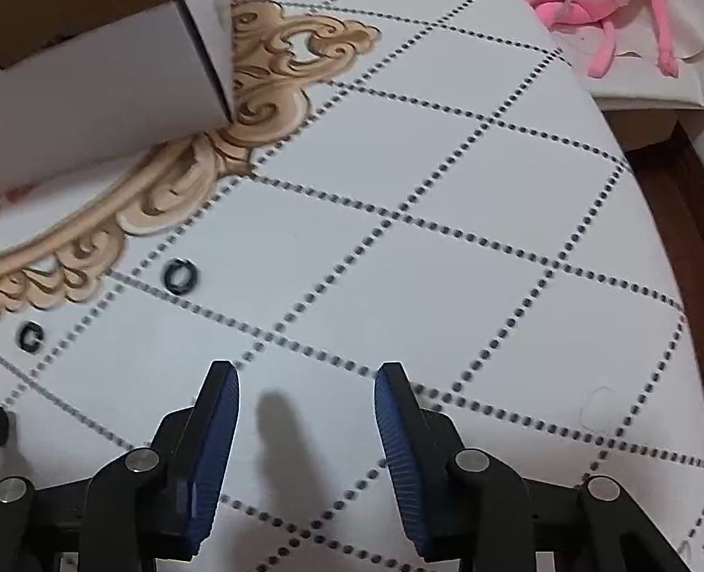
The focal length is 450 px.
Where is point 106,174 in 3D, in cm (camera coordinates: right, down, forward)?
(-11.0, -5.0, 17.8)

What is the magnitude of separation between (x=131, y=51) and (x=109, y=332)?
105 mm

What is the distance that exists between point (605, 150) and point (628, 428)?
0.372 ft

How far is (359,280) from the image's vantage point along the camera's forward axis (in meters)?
0.15

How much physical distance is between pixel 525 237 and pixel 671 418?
3.54 inches

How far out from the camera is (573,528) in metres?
0.06

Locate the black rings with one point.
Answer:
(30, 337)

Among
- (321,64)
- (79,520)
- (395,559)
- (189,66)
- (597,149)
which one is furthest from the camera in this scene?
(321,64)

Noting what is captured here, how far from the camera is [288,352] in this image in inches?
5.80

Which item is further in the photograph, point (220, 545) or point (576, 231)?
point (576, 231)

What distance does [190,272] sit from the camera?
0.16 metres

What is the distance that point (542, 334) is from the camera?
5.69 inches

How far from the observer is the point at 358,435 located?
0.451 feet

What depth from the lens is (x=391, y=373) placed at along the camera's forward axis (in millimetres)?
110

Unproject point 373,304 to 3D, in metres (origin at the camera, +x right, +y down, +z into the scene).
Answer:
(0.007, 0.006, 0.152)

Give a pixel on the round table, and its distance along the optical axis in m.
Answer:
[456,202], 0.163 m

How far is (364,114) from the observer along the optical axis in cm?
17.9

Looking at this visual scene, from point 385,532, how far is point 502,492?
7.4 cm

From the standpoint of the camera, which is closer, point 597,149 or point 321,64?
point 597,149
